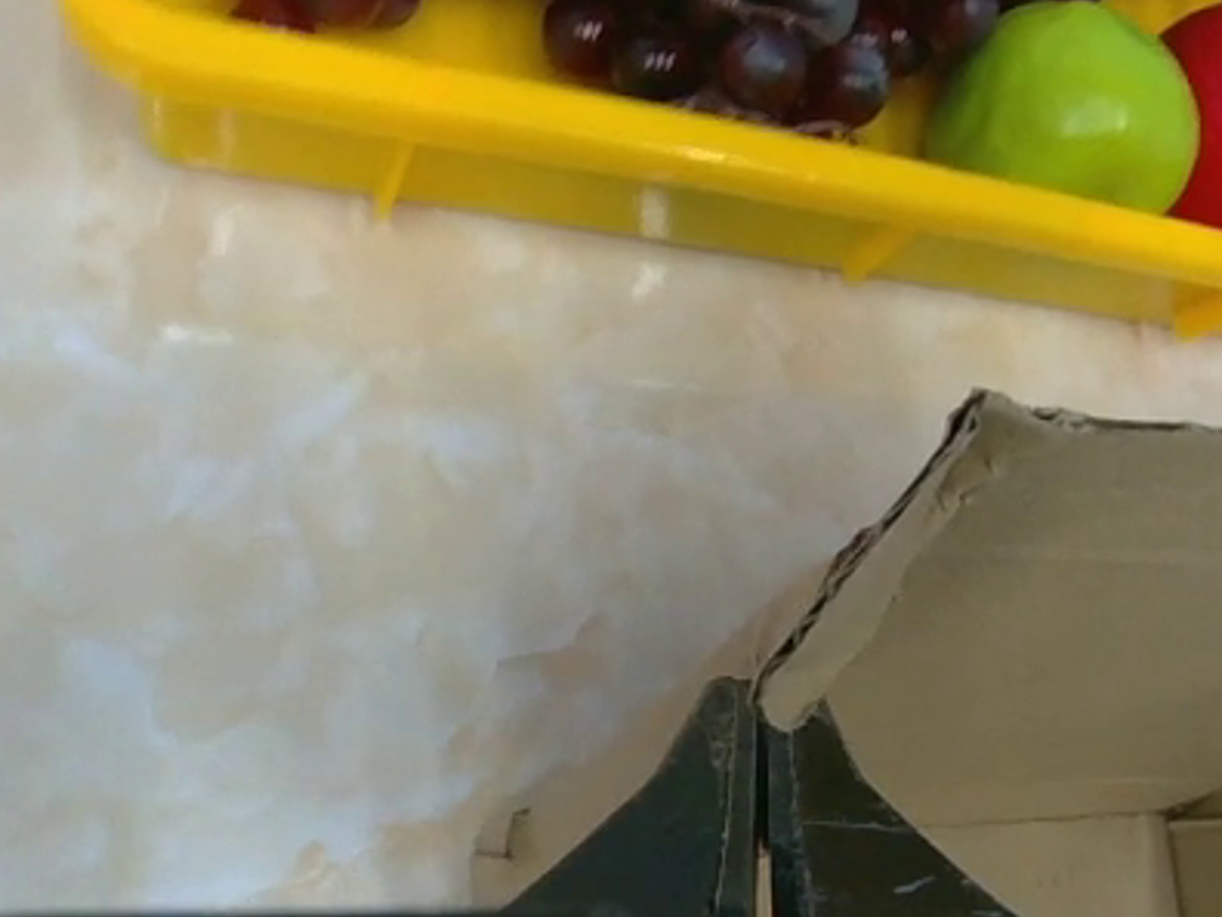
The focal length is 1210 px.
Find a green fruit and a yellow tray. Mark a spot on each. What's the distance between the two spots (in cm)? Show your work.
Green fruit: at (1075, 103), depth ≈ 30.8 cm
Yellow tray: at (445, 112), depth ≈ 22.8 cm
Gap across the image ≈ 14.4 cm
Depth gap = 30.8 − 22.8 = 8.0 cm
Total distance = √(gap across the image² + depth gap²) = √(14.4² + 8.0²) = 16.5 cm
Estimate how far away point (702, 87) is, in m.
0.284
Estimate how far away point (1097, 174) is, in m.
0.315
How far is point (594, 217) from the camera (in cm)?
29.4
